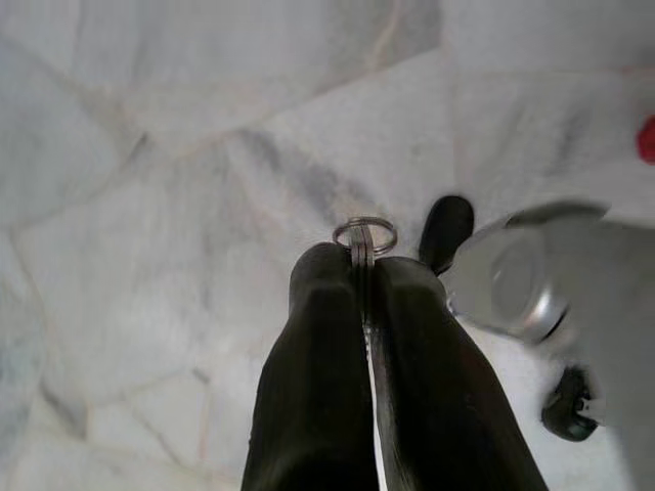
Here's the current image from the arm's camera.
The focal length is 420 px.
What's the distance from my viewpoint to the marble floor @ x=154, y=205? In inches, please. Number only.
26
I want to know how far the spot at x=418, y=323 is from the camera. In inches, please. Number only.
3
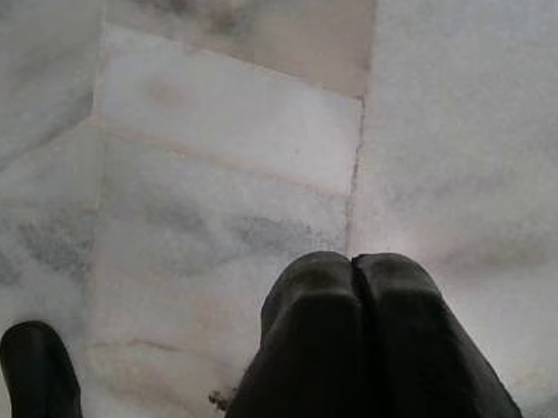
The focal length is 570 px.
What's the distance from my viewpoint to the spot at x=526, y=161? In inches, please. Number only.
25
I want to know how far the tiled floor @ x=506, y=156 is from the camera. In inches, please. Number only.
25
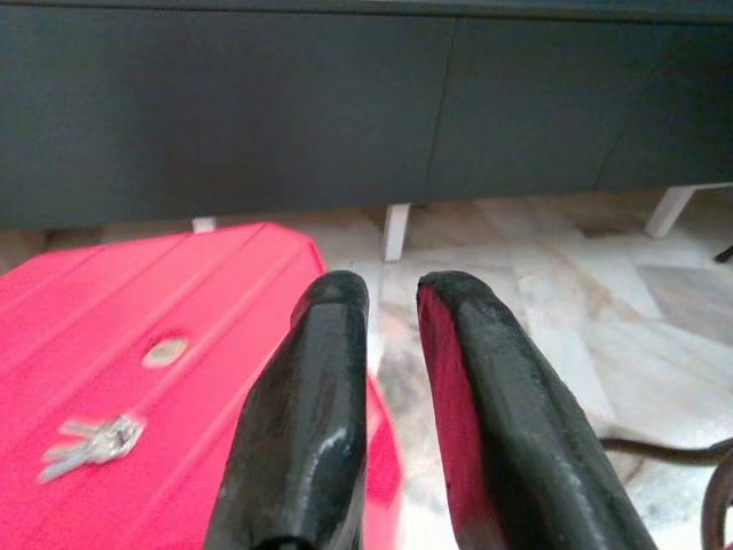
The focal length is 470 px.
What's the distance from my viewpoint to the keys @ x=89, y=445? In inches, please. Number only.
10
I want to know how far the spot at x=135, y=523 is from the camera. In inches, please. Number only.
9
